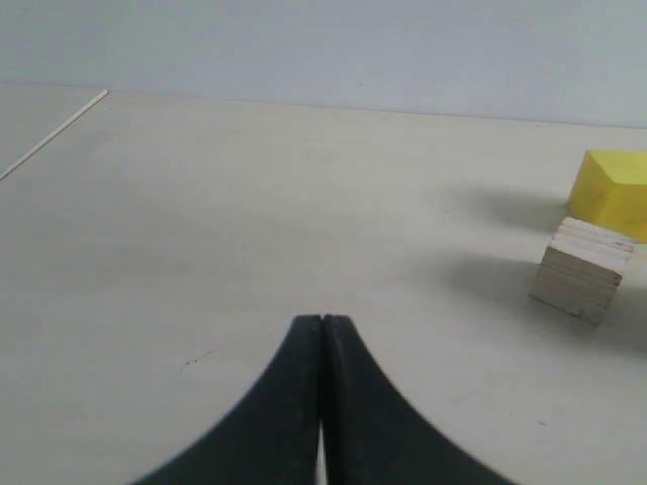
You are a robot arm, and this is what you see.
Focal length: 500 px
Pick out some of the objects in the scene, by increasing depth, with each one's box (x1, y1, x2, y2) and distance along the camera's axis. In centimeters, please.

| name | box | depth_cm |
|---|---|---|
| wooden block | [530, 217, 636, 324] | 34.9 |
| yellow block | [568, 151, 647, 243] | 41.6 |

